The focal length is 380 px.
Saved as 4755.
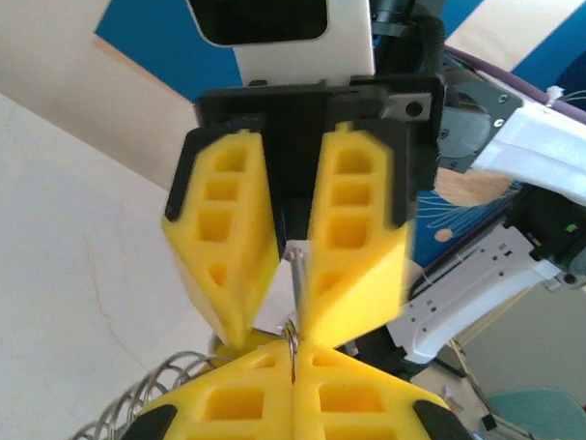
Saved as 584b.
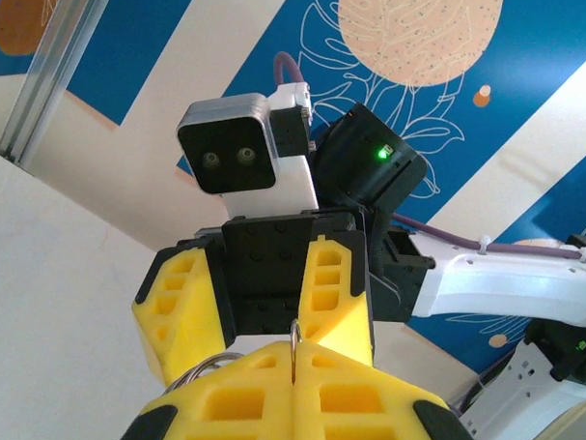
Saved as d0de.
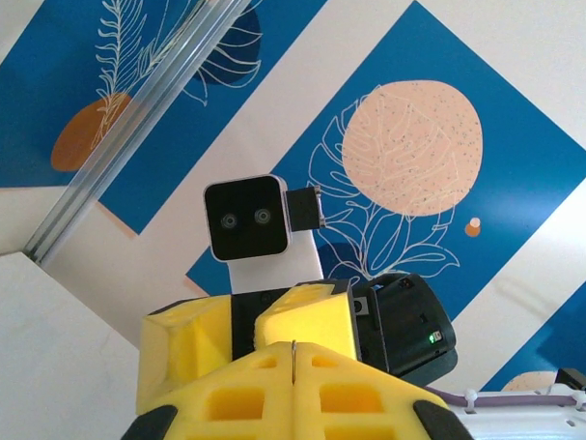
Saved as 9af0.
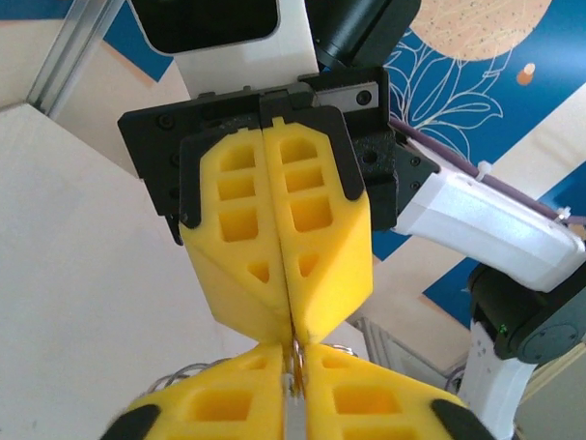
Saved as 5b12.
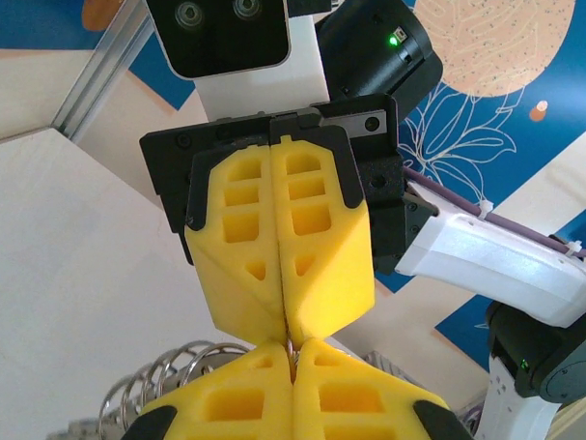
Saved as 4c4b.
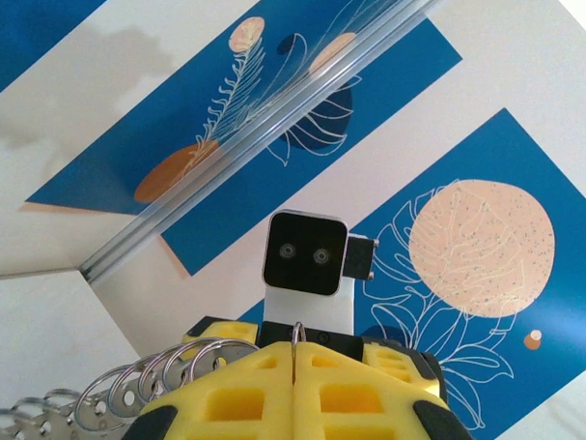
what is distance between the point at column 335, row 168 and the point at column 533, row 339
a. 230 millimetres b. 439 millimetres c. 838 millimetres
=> b
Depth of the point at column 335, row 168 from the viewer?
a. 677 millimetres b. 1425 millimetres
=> a
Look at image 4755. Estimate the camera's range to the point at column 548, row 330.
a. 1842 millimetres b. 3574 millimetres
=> a
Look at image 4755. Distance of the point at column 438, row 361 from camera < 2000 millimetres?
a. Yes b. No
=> a
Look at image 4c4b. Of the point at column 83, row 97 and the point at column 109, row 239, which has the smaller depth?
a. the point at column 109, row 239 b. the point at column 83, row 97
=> b
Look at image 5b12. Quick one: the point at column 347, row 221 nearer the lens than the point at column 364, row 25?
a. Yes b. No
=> a
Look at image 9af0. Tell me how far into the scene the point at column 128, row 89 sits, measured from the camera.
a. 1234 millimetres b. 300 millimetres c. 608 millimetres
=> c
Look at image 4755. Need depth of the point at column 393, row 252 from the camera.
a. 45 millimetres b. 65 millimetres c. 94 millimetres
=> c
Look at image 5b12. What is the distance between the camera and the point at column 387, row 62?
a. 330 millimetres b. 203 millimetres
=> b
